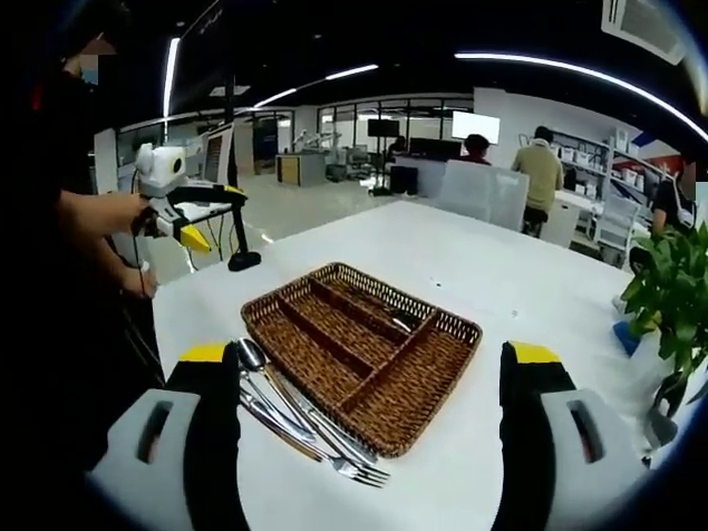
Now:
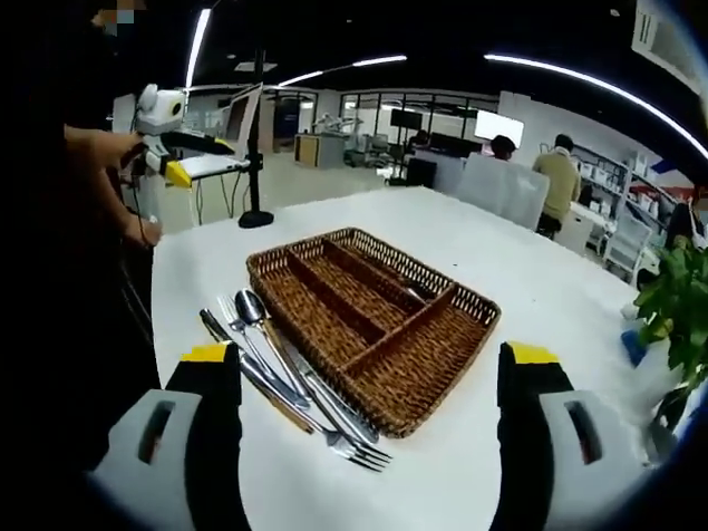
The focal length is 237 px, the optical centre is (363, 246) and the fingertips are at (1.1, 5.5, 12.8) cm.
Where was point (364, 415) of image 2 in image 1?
[362, 442]
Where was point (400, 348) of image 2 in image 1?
[389, 378]
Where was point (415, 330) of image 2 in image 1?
[402, 359]
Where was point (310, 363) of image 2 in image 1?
[311, 401]
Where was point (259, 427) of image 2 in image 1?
[273, 457]
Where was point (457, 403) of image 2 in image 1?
[446, 420]
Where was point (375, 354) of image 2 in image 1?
[365, 387]
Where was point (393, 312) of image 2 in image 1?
[380, 344]
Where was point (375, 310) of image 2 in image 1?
[364, 345]
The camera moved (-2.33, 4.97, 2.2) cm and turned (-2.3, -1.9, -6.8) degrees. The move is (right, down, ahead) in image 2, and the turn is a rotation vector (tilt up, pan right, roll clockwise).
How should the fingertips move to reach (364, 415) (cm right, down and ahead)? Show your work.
In image 1: (362, 442)
Lens distortion: too large to triangulate
Depth ≈ 20.3 cm
Right of the camera ≈ 0.0 cm
Down from the camera ≈ 17.9 cm
From the fingertips = (right, down, depth) − fingertips = (0.0, 17.9, 20.3) − (1.1, 5.5, 12.8) = (-1.1, 12.4, 7.5) cm
If I closed now, would that point be between the fingertips? no
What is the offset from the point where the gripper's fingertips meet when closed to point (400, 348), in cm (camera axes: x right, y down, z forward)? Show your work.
In image 1: (389, 378)
Lens distortion: too large to triangulate
Depth ≈ 30.0 cm
Right of the camera ≈ 5.0 cm
Down from the camera ≈ 14.0 cm
From the fingertips = (right, down, depth) − fingertips = (5.0, 14.0, 30.0) − (1.1, 5.5, 12.8) = (3.9, 8.5, 17.2) cm
If I closed now, would that point be between the fingertips? no
